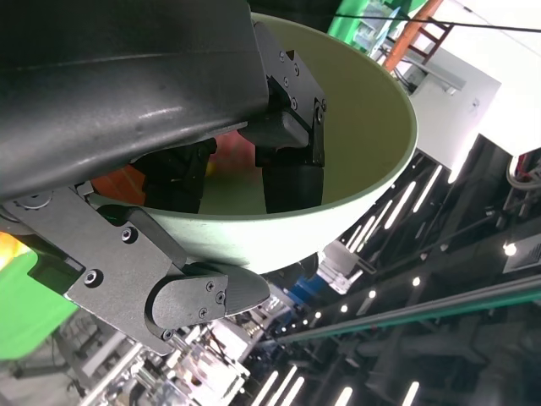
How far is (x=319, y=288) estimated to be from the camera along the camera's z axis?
278.25 inches

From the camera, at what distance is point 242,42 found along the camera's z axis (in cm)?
8.3

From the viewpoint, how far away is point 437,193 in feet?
19.021

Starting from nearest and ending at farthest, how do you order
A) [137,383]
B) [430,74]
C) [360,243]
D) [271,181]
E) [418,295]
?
1. [271,181]
2. [430,74]
3. [137,383]
4. [418,295]
5. [360,243]

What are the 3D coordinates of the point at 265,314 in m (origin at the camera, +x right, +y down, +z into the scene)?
(-0.255, 2.403, 7.187)

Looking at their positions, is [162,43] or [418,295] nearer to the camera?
[162,43]

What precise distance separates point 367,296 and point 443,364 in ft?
8.058

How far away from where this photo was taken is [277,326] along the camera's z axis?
23.641 feet

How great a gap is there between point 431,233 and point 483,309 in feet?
6.862

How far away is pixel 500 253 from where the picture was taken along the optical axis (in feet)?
13.672

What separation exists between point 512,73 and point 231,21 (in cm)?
209.6

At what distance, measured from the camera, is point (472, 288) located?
4.203 metres

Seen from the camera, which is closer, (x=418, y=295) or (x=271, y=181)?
(x=271, y=181)

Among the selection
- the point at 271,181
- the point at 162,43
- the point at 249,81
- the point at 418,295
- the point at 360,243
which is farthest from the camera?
the point at 360,243

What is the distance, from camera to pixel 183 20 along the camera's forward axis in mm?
69

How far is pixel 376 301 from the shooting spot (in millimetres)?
6026

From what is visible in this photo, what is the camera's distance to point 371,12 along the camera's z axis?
28.15 inches

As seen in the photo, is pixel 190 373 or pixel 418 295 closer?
pixel 190 373

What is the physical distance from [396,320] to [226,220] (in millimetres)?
5603

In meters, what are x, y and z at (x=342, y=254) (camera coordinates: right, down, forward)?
(1.263, 0.963, 6.325)

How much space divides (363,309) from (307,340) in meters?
1.479

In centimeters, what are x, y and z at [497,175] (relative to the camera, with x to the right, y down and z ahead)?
(350.2, -44.8, 517.7)

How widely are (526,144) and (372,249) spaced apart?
4.536 metres
